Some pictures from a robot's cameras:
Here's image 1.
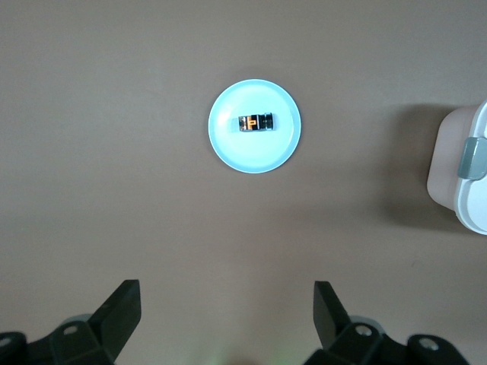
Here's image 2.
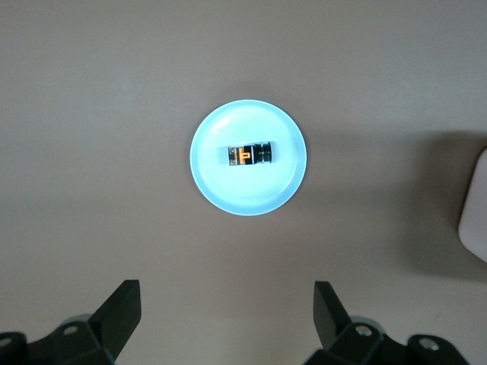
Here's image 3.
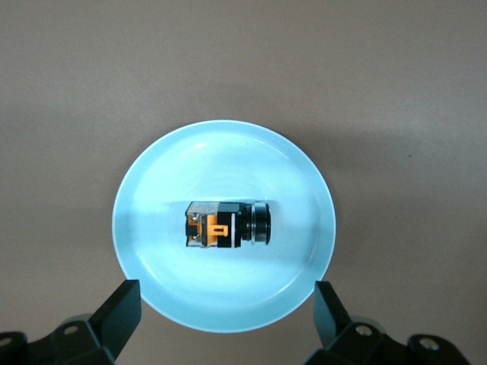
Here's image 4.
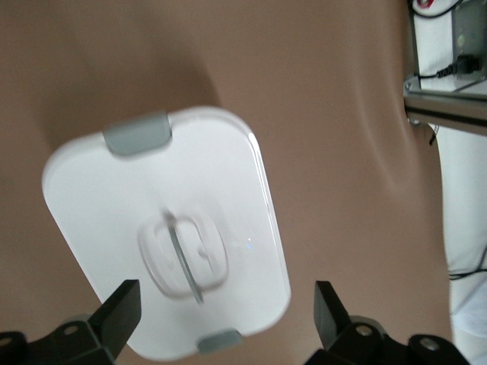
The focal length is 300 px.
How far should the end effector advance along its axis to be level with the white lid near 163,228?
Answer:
179 mm
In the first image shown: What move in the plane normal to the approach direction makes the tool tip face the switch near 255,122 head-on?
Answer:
Right 28 mm, then up 147 mm
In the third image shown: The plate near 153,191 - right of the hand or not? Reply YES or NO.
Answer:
NO
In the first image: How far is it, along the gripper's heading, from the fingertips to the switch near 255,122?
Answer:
419 mm
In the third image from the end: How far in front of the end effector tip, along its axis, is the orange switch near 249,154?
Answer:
293 mm
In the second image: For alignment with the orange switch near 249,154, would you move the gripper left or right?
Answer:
Right
